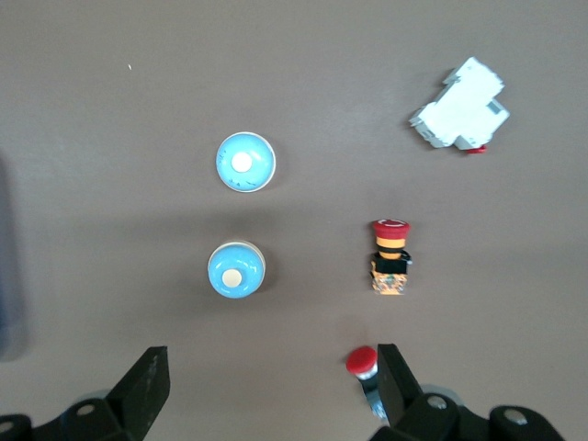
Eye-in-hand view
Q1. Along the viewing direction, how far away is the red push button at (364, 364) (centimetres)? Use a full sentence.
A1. Along the camera's viewing axis, the red push button at (364, 364) is 39.4 centimetres out.

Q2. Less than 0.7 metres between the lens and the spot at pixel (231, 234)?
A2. yes

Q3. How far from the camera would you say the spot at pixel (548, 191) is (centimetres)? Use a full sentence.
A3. The camera is separated from the spot at pixel (548, 191) by 38.3 centimetres.

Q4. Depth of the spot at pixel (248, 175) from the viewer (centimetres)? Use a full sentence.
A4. The distance between the lens and the spot at pixel (248, 175) is 35.4 centimetres.

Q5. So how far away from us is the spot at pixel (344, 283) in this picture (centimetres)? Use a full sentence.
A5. The range from the camera to the spot at pixel (344, 283) is 40.6 centimetres.

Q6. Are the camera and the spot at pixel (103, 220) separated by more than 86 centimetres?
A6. no

